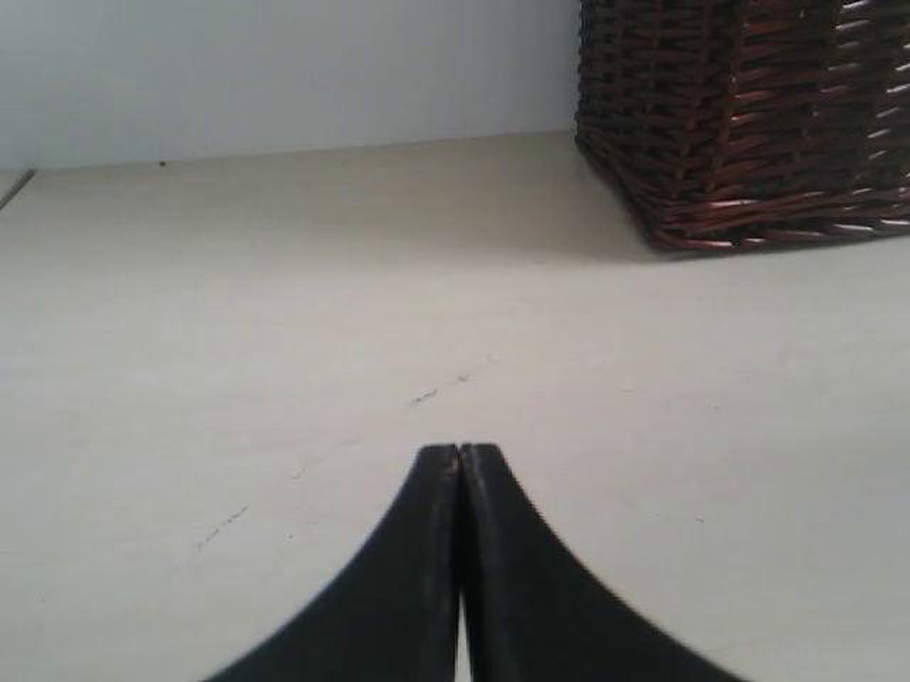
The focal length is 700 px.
distance, fingertips to the basket at pixel <754, 114> (millimetres) = 375
